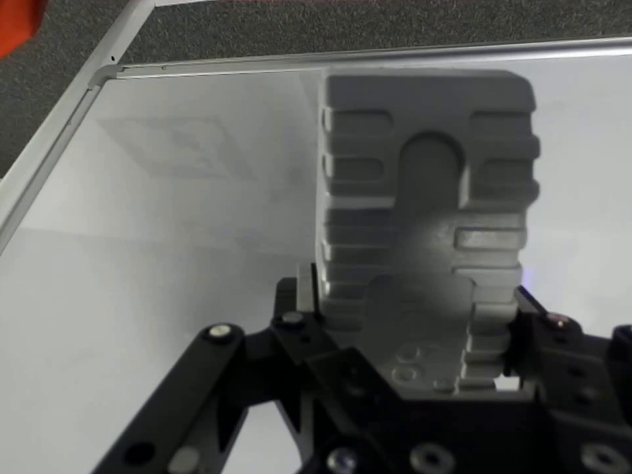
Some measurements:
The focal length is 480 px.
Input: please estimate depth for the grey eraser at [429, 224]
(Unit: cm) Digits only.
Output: 12.6
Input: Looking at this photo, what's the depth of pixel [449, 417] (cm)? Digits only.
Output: 9.4
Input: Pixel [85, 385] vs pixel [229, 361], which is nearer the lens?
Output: pixel [229, 361]
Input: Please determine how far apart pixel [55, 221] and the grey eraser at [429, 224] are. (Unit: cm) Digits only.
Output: 54.2
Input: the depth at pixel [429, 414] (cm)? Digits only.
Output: 9.3
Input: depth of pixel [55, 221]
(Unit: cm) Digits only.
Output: 55.5
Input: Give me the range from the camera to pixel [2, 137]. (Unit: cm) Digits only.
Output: 264.8
